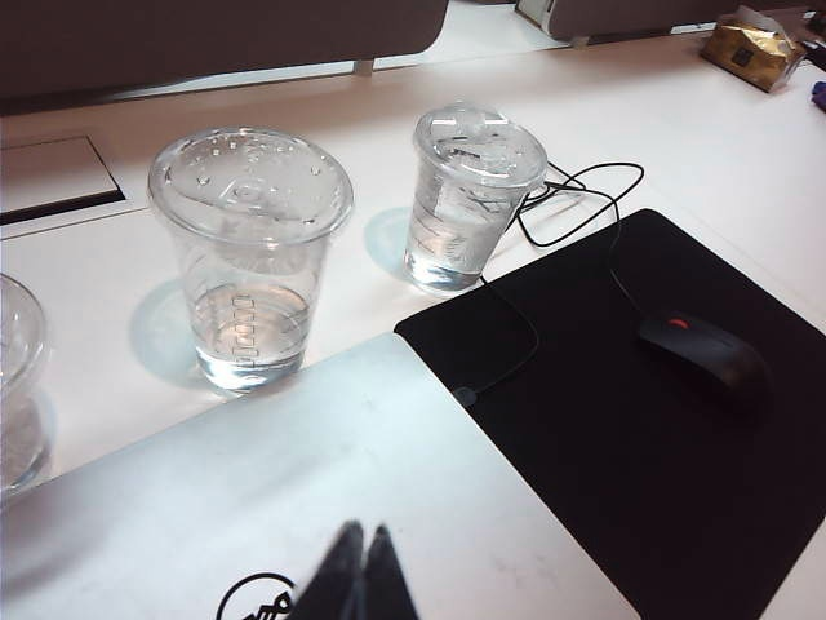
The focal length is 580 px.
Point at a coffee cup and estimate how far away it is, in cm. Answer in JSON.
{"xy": [249, 257], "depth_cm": 27.8}
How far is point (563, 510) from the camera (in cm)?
35.6
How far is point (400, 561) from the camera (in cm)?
31.0
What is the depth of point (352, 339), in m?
0.428
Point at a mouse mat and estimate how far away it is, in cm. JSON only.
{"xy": [645, 426], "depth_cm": 42.3}
